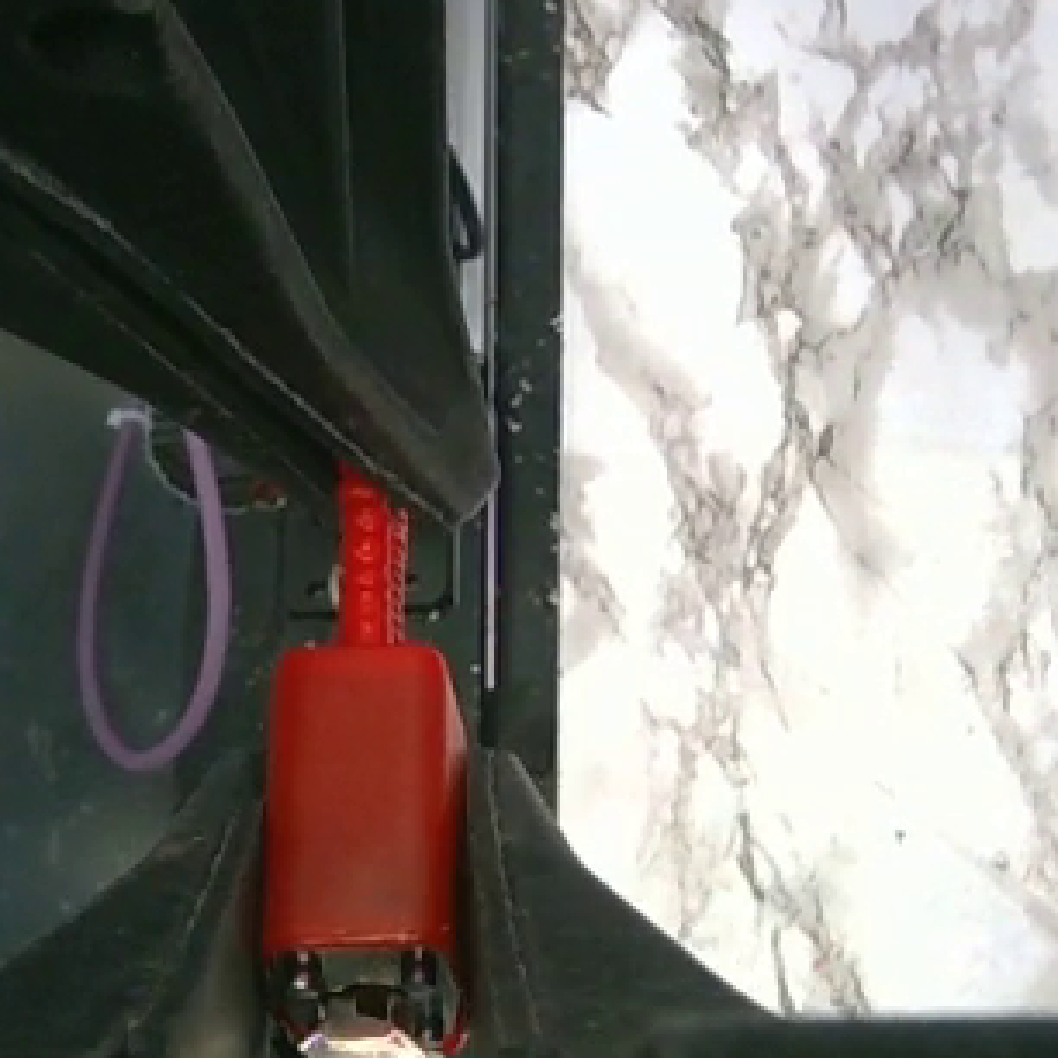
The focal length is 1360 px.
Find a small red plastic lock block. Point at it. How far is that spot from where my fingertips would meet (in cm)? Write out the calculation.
Where the fingertips would meet: at (382, 778), depth ≈ 14.9 cm
Small red plastic lock block: at (364, 720), depth ≈ 12.6 cm
Forward = object depth − fingertip depth = 12.6 − 14.9 = -2.3 cm
Right of the fingertips ≈ -0.1 cm
Down from the fingertips ≈ -0.8 cm
Total distance = √(forward² + right² + down²) = √((-2.3)² + (-0.1)² + (-0.8)²) = 2.4 cm
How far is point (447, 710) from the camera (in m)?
0.130
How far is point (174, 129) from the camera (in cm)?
9.7
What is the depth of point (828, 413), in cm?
51.5
